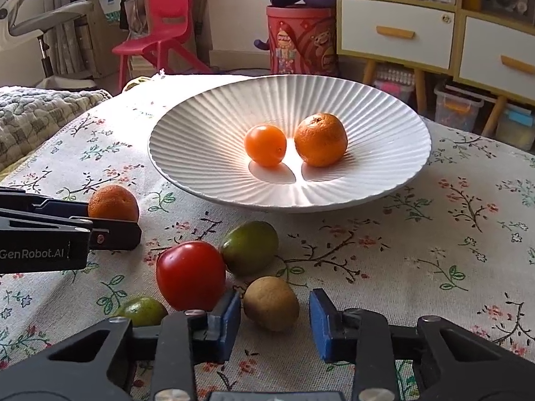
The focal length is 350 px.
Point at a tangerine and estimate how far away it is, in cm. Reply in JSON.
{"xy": [321, 142], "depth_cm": 24.4}
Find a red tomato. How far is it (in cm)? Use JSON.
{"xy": [189, 272], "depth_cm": 16.3}
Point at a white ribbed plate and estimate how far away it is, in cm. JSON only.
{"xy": [197, 151], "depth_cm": 25.5}
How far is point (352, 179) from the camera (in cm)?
22.6
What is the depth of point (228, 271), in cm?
19.3
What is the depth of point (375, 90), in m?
0.29
